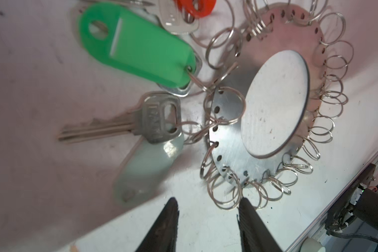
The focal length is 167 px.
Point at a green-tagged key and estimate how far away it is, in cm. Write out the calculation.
Position in the image: (136, 45)
Edge pixels: (128, 72), (148, 19)
Size in pixels = √((148 − 128)² + (72 − 19)²) = 57 px
Real size ≈ 2.3 cm
Depth = focal length × real size / size in pixels = 167 × 2.3 / 57 = 6.7 cm
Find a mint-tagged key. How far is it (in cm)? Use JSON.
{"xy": [146, 166], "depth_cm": 9.3}
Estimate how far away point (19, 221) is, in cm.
7.0
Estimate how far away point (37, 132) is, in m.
0.065
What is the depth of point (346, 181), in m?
0.332
